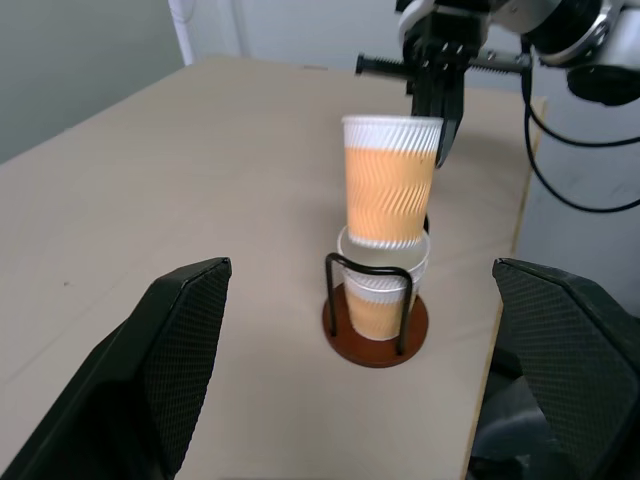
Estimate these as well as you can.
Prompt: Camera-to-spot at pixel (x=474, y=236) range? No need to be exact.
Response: 460 millimeters

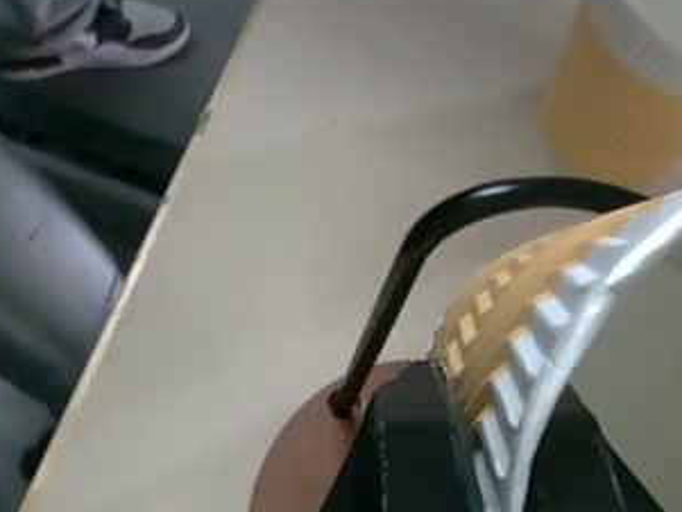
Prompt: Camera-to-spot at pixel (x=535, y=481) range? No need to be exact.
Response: 66 millimeters

